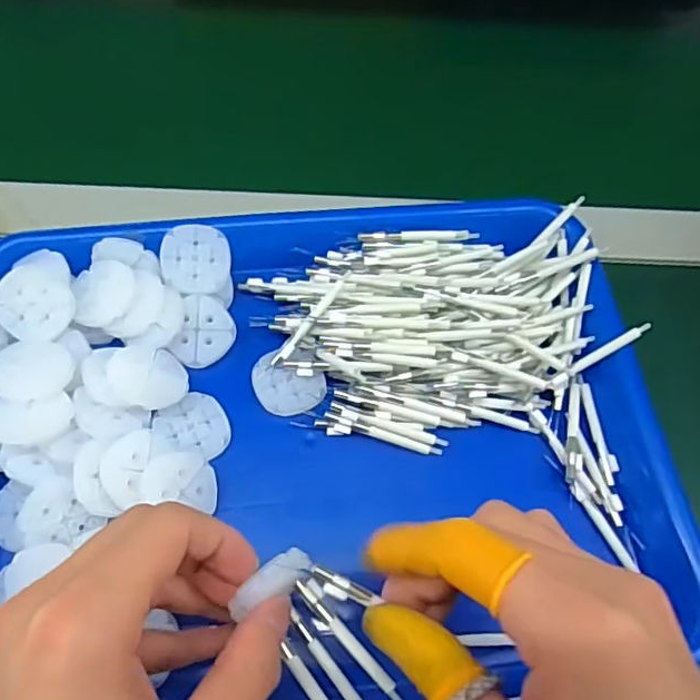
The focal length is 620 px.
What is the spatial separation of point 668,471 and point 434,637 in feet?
0.53

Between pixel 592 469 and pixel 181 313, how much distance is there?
21.9cm

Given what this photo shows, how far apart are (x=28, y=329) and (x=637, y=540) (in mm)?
306

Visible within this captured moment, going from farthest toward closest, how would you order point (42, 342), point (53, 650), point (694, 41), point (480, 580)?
point (694, 41) > point (42, 342) > point (480, 580) > point (53, 650)

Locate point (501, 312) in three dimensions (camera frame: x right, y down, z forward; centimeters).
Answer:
(7.7, -1.8, 32.8)

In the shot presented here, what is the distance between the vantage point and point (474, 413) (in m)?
0.32

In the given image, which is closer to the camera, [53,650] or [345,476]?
[53,650]

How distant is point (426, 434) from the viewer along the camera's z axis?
0.31 m

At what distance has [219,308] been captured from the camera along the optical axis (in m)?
0.32

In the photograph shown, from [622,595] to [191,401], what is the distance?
20.5 cm

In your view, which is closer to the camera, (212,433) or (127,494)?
(127,494)

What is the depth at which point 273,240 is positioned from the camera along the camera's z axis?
0.34 meters

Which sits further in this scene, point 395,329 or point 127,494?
point 395,329

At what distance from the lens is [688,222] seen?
0.43 m

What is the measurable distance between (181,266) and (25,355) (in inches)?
3.44

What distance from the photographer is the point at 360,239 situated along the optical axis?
345 mm

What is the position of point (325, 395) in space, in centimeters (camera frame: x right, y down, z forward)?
(-1.3, 2.4, 31.3)

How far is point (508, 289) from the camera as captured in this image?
13.47 inches

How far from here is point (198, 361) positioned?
313 mm

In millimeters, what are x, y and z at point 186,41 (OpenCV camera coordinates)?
(-187, -347, 735)

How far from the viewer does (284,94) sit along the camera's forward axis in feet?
2.55

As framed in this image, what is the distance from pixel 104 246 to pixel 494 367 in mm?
204

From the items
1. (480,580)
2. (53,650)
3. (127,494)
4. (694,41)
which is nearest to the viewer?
(53,650)
